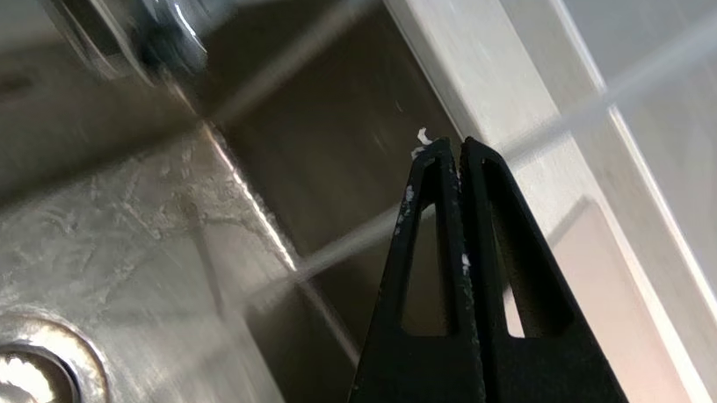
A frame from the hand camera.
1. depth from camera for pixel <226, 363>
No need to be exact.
45 centimeters
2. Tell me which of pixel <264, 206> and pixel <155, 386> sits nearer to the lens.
pixel <155, 386>
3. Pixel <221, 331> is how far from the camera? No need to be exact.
46 centimeters
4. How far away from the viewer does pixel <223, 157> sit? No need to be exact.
50 centimeters
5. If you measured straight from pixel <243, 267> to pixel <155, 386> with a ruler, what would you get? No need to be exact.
11 centimeters
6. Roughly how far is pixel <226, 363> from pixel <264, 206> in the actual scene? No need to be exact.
13 centimeters
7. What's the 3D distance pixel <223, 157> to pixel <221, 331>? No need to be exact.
14 centimeters
